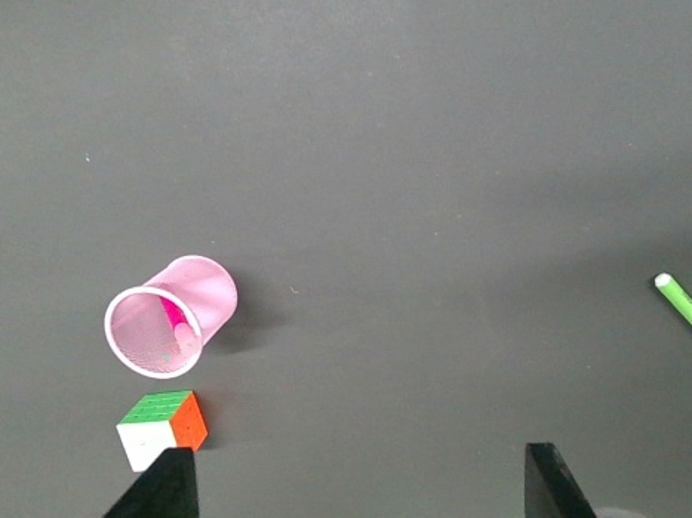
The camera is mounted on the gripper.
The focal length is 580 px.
Let me know the depth of the multicoloured puzzle cube at pixel 160,426.
I'd estimate 61.0 cm.

Of pixel 196,506 and the pink cup at pixel 202,290, which one is farther from the camera?
The pink cup at pixel 202,290, it's more distant.

I need to know if pixel 506,25 is closer than 100 cm to the camera.
yep

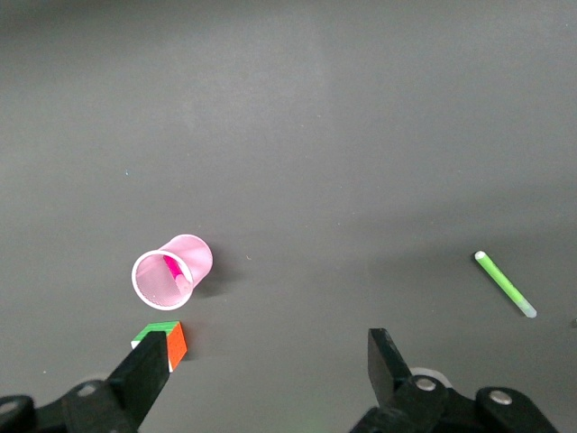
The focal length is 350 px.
Let me know the depth of the cube at pixel 178,346.
I'd estimate 59.8 cm.

Of pixel 460,346 and pixel 22,354, which one is farther from the camera?
Pixel 22,354, it's more distant.

I need to know if pixel 78,30 is closer than 35 cm to the camera.
nope

